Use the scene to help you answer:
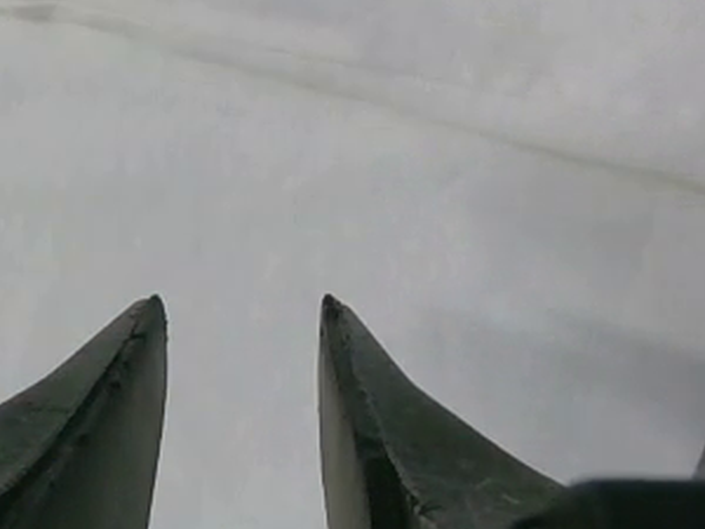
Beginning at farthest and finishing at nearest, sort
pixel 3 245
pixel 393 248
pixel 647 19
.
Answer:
pixel 3 245 > pixel 393 248 > pixel 647 19

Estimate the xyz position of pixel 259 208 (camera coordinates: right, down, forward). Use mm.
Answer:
(-23, -14, 227)

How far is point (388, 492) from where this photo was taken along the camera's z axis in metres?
0.08

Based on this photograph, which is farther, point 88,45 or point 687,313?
point 88,45

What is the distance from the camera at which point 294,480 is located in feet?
0.77

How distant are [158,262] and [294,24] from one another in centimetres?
6.9

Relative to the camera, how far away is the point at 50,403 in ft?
0.32

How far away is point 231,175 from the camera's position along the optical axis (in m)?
0.23

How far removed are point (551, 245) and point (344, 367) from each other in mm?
107

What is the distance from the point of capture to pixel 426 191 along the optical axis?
8.49 inches

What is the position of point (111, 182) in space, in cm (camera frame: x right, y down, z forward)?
(-6.3, -2.1, 23.6)

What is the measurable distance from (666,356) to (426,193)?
0.06m

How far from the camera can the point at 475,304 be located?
21.6 centimetres

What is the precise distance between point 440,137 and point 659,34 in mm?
51

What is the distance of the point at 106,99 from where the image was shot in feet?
0.77

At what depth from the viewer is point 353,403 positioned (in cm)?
10.2

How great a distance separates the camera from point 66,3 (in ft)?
0.76

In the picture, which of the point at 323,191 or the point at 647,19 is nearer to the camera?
the point at 647,19

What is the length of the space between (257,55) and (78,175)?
0.06 m

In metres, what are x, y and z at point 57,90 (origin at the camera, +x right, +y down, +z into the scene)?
(-0.078, -0.046, 0.236)

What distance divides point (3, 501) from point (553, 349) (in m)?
0.16

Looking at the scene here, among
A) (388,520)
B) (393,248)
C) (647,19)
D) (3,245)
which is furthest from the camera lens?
(3,245)

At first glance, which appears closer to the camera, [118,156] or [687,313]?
[687,313]
